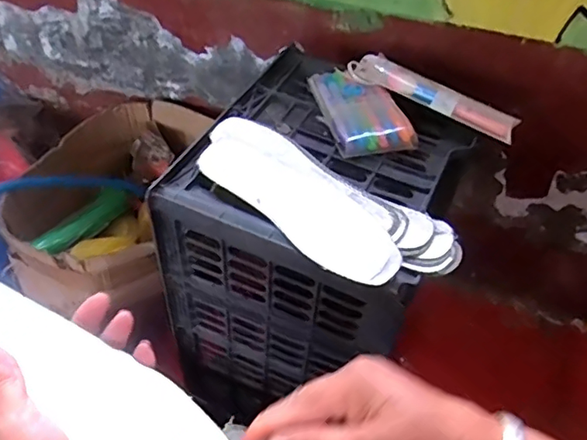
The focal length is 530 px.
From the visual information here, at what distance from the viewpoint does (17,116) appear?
111.4 cm

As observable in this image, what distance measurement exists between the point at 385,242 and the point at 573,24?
1.582 feet

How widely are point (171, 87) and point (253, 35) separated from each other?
0.683 ft

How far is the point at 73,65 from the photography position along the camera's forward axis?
1018 millimetres

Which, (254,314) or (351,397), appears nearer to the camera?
(351,397)

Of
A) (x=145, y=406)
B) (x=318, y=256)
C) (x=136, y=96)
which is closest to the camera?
(x=145, y=406)

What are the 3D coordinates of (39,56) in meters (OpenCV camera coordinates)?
(-0.485, -0.311, 1.036)

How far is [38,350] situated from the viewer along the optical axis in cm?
31.8

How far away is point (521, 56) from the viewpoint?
29.39 inches

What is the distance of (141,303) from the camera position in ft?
2.569

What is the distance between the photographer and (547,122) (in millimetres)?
791

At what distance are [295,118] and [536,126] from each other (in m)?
0.398

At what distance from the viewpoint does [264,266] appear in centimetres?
53.2

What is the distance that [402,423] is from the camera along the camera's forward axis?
0.267 metres

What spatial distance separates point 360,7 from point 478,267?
527mm

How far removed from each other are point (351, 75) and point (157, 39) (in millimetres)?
427

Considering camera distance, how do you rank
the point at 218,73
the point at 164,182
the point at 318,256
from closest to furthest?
the point at 318,256, the point at 164,182, the point at 218,73

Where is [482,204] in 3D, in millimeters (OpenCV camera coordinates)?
(332, -25, 941)

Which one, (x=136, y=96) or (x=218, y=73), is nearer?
(x=218, y=73)

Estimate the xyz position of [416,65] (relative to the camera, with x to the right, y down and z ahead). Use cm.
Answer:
(18.2, -22.9, 81.3)

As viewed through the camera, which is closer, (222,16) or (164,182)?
(164,182)

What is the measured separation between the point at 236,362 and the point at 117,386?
400 millimetres

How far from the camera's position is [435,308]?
1026 mm
